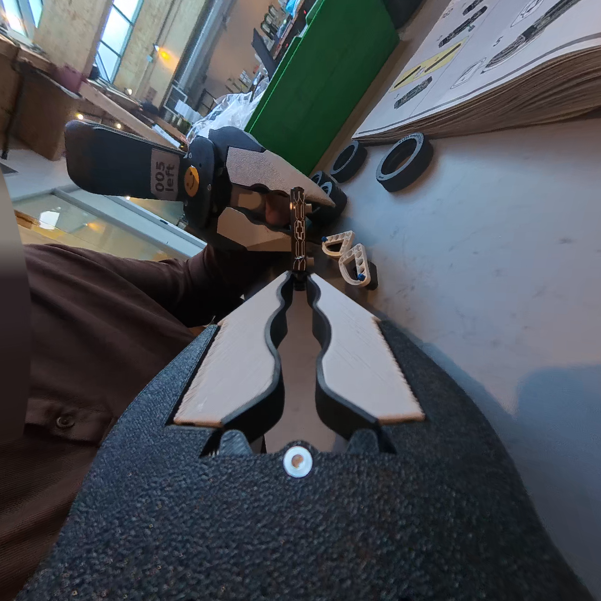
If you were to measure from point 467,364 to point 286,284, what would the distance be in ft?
0.29

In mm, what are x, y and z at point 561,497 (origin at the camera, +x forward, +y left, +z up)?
(77, -80, -60)

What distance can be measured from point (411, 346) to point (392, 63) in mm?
399

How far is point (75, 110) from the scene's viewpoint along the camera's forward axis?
3851mm

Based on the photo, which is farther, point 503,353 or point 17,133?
point 17,133

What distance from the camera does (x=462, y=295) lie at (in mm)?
127

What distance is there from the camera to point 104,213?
3.80 m

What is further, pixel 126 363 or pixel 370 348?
pixel 126 363

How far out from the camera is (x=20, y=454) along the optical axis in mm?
187

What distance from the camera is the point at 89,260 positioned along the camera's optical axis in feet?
1.07

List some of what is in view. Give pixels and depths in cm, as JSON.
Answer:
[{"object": "black lego assembly", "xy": [297, 227], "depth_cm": 13.5}, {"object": "grey table", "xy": [488, 259], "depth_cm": 12.4}]

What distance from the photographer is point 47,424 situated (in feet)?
0.67

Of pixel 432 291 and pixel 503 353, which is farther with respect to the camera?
pixel 432 291

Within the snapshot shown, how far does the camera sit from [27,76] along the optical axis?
133.47 inches

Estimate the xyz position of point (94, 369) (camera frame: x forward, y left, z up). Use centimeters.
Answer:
(25.2, 20.6, -6.9)

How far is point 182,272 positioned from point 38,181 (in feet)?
15.31

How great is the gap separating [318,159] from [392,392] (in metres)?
0.39

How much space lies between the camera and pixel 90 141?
16.4cm
